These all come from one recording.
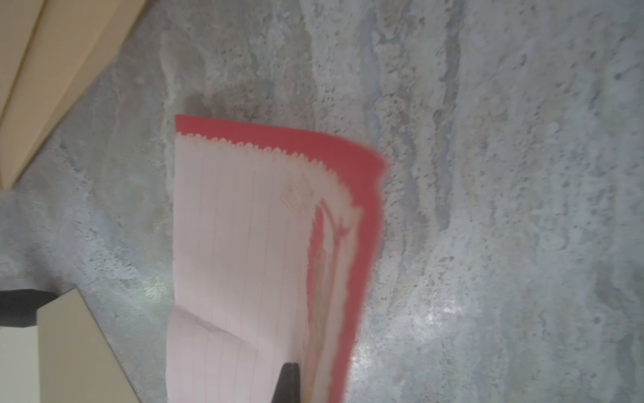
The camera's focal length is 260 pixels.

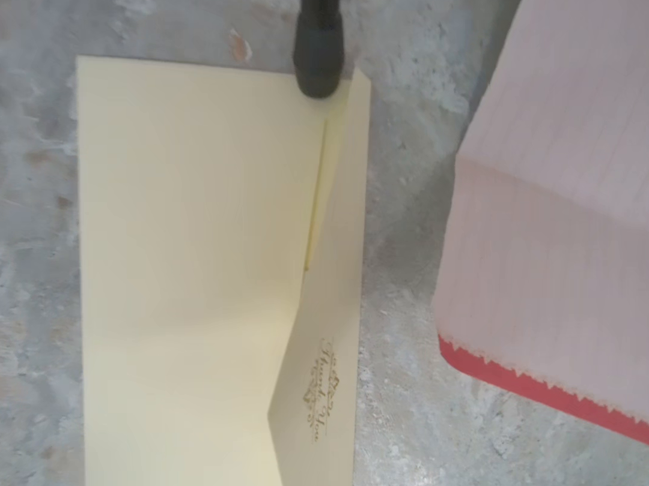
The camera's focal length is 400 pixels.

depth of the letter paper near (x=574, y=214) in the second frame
around 17.5 cm
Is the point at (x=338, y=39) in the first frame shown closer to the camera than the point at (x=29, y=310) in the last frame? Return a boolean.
true
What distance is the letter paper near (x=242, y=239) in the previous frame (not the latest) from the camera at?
around 11.7 cm
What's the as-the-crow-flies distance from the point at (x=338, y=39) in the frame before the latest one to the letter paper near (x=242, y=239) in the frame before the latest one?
around 8.7 cm
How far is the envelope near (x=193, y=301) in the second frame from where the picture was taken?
around 16.6 cm
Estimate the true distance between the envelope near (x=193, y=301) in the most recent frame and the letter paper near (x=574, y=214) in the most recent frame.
around 16.7 cm
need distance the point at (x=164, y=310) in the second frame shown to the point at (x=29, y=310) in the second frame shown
around 5.2 cm
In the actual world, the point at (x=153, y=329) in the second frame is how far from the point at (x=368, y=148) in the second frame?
around 11.2 cm
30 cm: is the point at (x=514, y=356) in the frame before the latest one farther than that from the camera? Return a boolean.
false
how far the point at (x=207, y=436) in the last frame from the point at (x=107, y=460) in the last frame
around 4.1 cm
